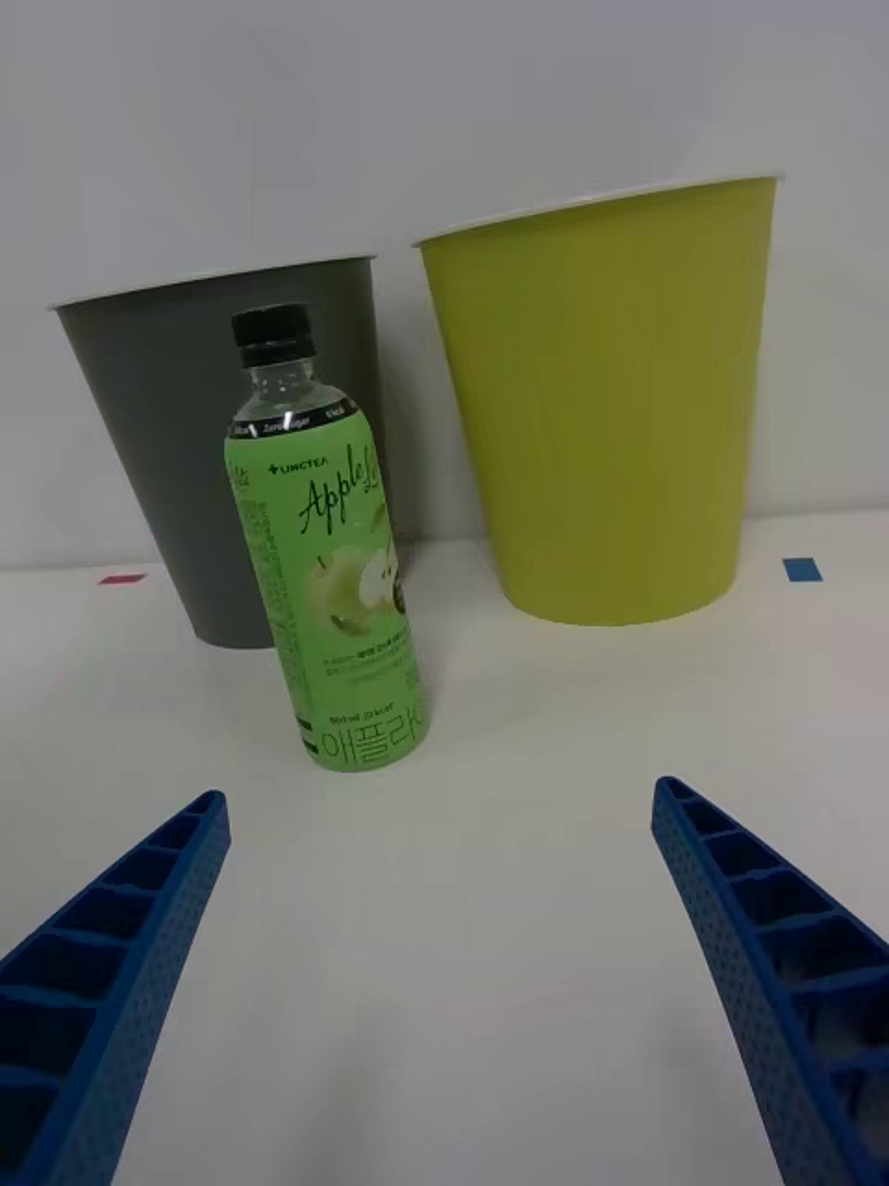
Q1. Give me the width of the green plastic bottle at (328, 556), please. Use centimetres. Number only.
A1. 6.2

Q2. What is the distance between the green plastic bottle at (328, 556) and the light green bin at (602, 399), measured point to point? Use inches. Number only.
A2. 6.9

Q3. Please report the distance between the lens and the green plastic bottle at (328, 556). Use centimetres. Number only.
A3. 30.0

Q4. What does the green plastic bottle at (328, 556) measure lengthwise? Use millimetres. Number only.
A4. 207

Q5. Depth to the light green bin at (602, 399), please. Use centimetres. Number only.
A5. 37.8

